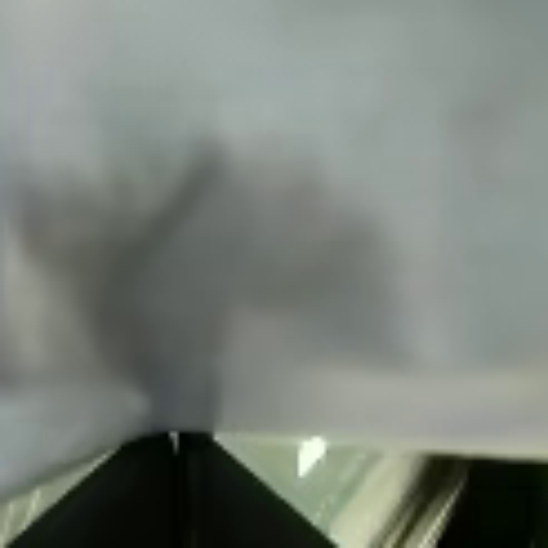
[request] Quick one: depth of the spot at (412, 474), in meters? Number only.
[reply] 0.473
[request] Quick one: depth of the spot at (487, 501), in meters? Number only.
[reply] 0.506
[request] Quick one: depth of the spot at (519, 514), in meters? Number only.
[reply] 0.502
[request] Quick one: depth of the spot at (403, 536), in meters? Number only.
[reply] 0.465
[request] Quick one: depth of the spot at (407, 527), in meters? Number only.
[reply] 0.468
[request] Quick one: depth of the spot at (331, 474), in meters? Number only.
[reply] 0.378
